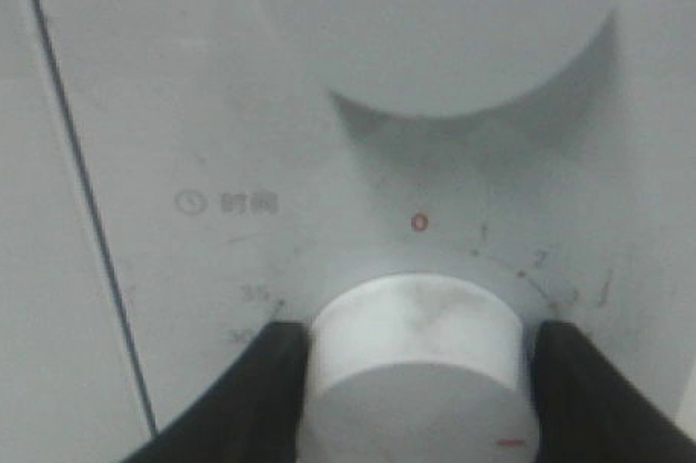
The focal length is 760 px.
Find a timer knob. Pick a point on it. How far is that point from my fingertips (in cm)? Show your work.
Where the fingertips would meet: at (417, 375), depth ≈ 12.0 cm
Timer knob: at (416, 425), depth ≈ 10.8 cm
Ahead = object depth − fingertip depth = 10.8 − 12.0 = -1.2 cm
Right of the fingertips ≈ 0.0 cm
Down from the fingertips ≈ 0.4 cm
Total distance = √(ahead² + right² + down²) = √((-1.2)² + 0.0² + 0.4²) = 1.3 cm
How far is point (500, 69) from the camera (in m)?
0.079
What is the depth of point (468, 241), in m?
0.110
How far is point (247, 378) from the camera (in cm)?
9.2
